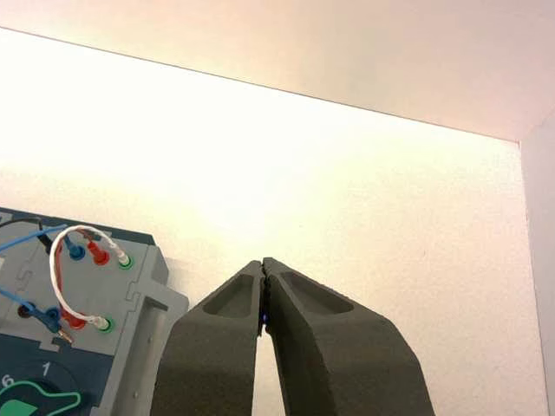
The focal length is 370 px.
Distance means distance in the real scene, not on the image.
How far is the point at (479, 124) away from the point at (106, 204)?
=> 0.522 m
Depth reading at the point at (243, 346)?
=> 0.074 m
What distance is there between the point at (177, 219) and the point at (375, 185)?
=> 0.262 m
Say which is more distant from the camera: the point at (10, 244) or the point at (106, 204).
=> the point at (106, 204)
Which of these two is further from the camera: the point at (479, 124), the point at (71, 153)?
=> the point at (479, 124)
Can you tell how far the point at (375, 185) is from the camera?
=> 0.502 m
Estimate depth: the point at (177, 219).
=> 0.441 m
